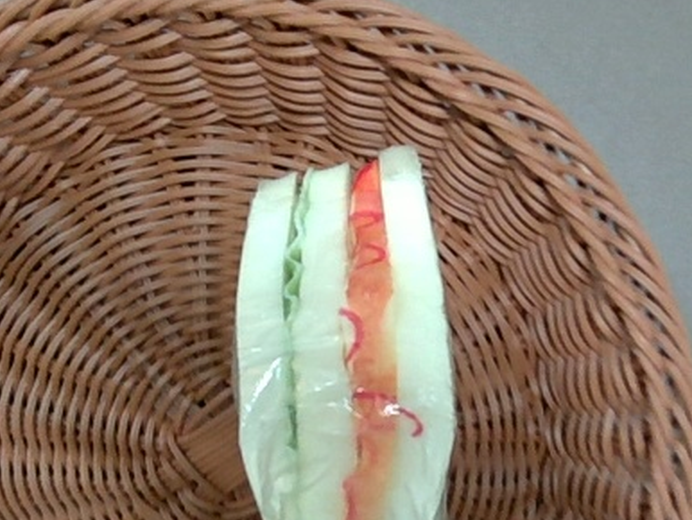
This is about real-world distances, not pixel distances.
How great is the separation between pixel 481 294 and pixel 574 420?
0.173 ft

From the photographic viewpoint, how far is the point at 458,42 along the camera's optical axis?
0.194 meters

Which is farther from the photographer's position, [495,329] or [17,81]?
[495,329]

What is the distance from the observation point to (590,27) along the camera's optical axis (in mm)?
247

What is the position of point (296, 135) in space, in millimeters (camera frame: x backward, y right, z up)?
(-241, -16, 41)

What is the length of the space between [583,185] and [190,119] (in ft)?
0.422

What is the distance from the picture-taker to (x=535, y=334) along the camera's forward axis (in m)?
0.235

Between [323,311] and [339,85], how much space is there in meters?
0.090

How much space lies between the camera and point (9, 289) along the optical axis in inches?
9.83

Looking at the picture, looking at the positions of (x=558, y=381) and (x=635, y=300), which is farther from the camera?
(x=558, y=381)

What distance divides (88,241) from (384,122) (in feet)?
0.358

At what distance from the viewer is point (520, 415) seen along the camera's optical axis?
0.236 metres

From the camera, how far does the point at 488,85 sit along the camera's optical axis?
0.634 feet

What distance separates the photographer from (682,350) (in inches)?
7.51

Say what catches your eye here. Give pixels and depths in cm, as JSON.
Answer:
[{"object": "reddish-brown wicker basket", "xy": [18, 364], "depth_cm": 25.0}, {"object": "sandwich", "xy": [345, 400], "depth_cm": 14.1}]

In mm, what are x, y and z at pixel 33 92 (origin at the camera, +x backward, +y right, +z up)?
(-219, -92, 49)

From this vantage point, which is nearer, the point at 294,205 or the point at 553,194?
the point at 294,205

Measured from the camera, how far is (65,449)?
0.249 metres
